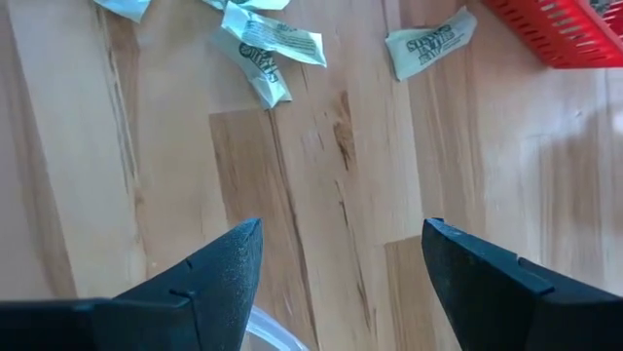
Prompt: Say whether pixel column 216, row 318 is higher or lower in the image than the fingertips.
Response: lower

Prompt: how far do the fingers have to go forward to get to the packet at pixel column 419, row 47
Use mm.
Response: 133 millimeters

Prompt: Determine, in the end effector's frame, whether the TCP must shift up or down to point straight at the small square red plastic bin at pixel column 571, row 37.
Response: up

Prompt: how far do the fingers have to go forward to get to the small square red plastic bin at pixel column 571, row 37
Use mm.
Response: 121 millimeters

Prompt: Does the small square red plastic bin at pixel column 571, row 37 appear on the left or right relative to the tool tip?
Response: right

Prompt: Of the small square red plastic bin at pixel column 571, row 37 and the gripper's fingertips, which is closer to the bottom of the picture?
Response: the gripper's fingertips

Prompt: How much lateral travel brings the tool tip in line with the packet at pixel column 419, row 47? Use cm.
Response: 5.8 centimeters to the right

